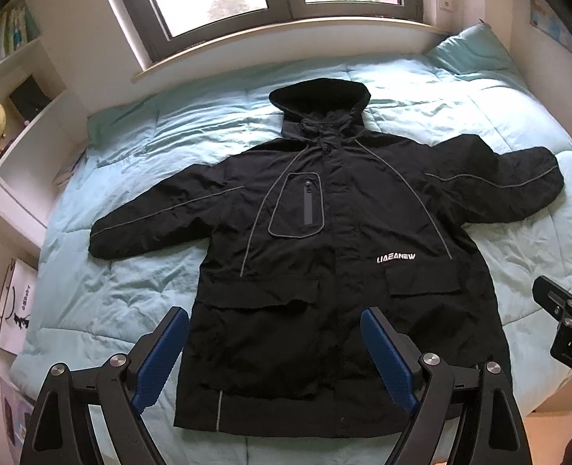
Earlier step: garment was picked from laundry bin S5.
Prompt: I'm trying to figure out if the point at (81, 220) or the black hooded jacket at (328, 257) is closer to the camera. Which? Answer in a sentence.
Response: Between the point at (81, 220) and the black hooded jacket at (328, 257), the one closer to the camera is the black hooded jacket at (328, 257).

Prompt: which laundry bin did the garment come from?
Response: Bin S5

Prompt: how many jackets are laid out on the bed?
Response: One

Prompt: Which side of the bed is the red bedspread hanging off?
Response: The bedspread isn't red, it's a pale blue-green.

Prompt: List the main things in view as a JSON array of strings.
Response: ["jacket", "bed", "bedspread", "pillow", "window", "gripper fingers", "shelf"]

